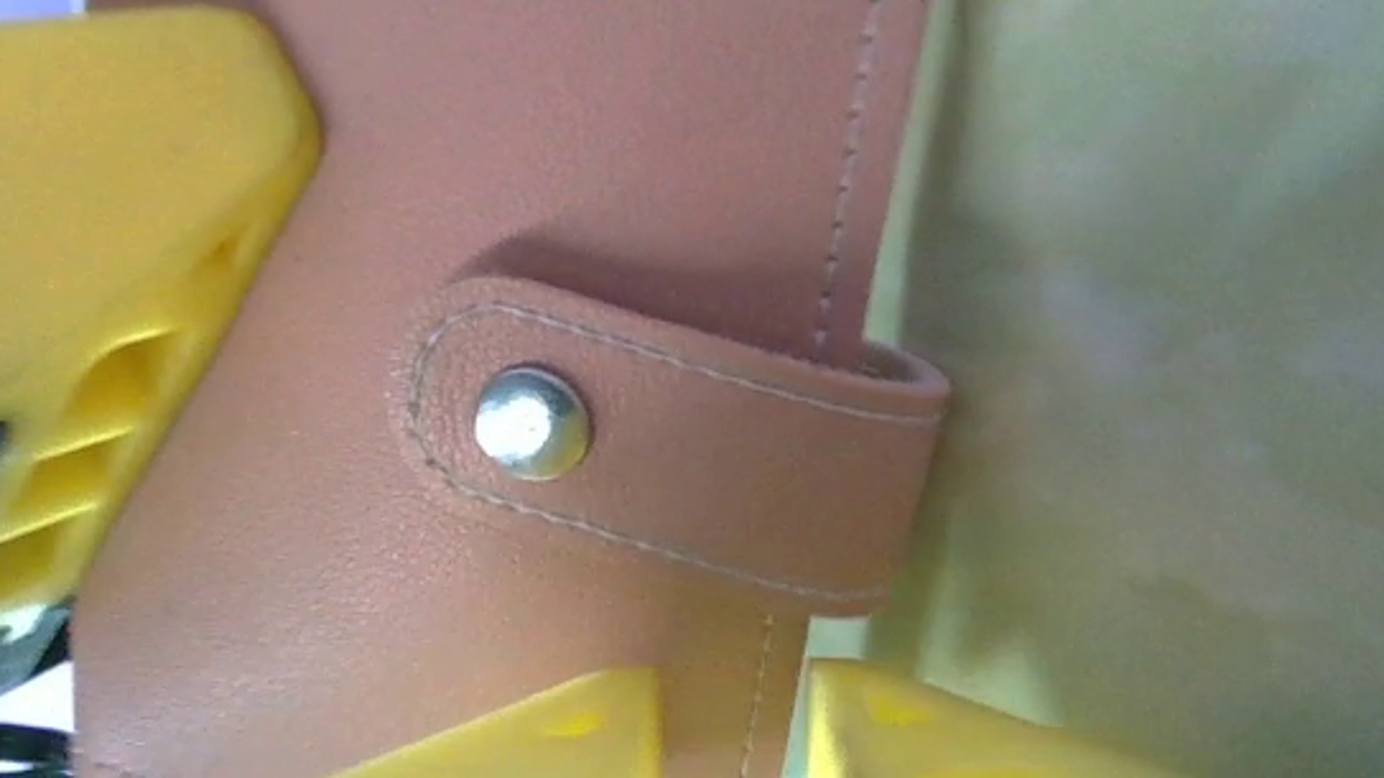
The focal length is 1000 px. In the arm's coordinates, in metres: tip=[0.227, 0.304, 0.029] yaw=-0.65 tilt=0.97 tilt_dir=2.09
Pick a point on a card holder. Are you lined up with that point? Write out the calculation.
Card holder: at (503, 65)
Spot straight below the gripper: (731, 709)
Offset right in the picture ≈ -0.006 m
Offset up in the picture ≈ 0.059 m
Picture right, in the arm's axes = (cos(yaw), sin(yaw)) = (cos(-0.65), sin(-0.65)) = (0.796, -0.605)
Picture up, in the arm's axes = (-sin(yaw), cos(yaw)) = (0.605, 0.796)
Move = offset right · picture right + offset up · picture up = -0.006 · (0.796, -0.605) + 0.059 · (0.605, 0.796) = (0.031, 0.051) m
Target = tip + move = (0.227, 0.304) + (0.031, 0.051) = (0.258, 0.355) m
Distance to move = √(0.031² + 0.051²) = 0.060 m
Lined up (within 0.02 m)? 0.060 ≥ 0.02, so no
